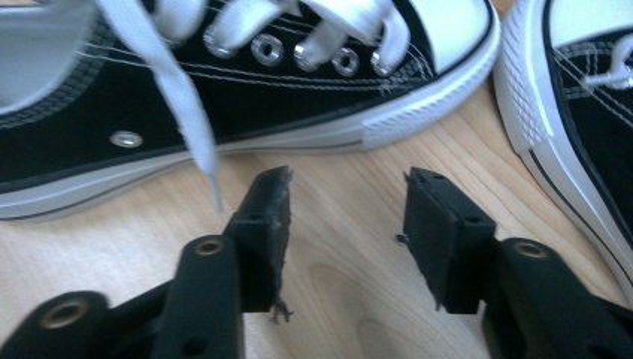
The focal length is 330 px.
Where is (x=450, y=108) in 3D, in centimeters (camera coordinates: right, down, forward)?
(6.3, -3.3, 15.2)

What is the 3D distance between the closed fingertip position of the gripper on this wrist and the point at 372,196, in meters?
0.048

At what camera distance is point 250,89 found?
118mm

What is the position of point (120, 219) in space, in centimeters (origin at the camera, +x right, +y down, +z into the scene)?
(-8.6, 1.8, 14.3)

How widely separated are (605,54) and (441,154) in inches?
3.00

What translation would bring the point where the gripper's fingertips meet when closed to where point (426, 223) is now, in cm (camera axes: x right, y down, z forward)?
(2.1, 0.5, -2.5)

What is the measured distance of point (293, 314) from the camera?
0.441ft

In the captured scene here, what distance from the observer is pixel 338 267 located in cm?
14.3

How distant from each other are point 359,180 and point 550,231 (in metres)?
0.097

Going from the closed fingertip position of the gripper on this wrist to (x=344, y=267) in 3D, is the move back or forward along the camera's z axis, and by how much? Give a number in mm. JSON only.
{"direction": "forward", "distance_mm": 31}

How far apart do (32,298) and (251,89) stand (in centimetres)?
12.0

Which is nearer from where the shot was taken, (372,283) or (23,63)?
(23,63)

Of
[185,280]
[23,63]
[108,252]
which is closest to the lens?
[185,280]

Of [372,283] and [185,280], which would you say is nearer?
[185,280]

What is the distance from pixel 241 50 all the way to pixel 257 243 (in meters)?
0.071

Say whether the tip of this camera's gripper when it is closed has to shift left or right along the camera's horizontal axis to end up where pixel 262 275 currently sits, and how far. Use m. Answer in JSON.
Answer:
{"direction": "left", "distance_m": 0.021}

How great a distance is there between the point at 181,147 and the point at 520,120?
0.157 metres

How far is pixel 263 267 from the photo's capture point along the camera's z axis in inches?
2.95

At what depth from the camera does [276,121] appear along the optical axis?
0.420ft

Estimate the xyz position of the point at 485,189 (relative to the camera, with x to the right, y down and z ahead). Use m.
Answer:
(0.086, 0.005, 0.164)

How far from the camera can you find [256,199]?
0.082 metres

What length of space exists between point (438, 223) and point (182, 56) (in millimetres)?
96

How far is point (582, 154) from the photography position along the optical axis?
0.451 ft

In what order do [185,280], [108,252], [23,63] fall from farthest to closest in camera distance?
[108,252]
[23,63]
[185,280]

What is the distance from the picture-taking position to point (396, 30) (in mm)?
125

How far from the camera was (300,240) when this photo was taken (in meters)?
0.146

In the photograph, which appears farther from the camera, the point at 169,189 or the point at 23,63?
the point at 169,189
